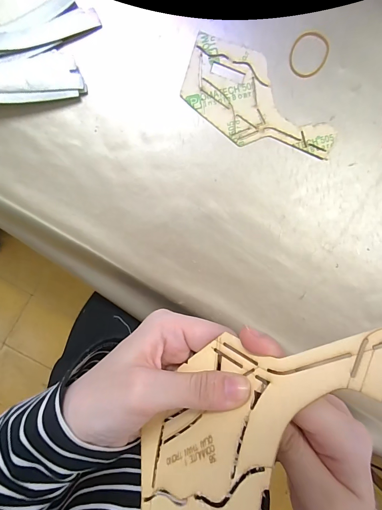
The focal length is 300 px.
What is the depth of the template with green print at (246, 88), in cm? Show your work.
Opposite edges: (193, 48), (326, 159)
Actual size: about 17.7 cm
Size in the image = sqrt((326 - 193)^2 + (159 - 48)^2) = 173 px
Depth = focal length * actual size / size in the image = 300 * 17.7 / 173 = 30.7 cm
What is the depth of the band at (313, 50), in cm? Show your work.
Opposite edges: (307, 31), (307, 78)
Actual size: about 4.7 cm
Size in the image = 78 - 31 = 47 px
Depth = focal length * actual size / size in the image = 300 * 4.7 / 47 = 30.0 cm
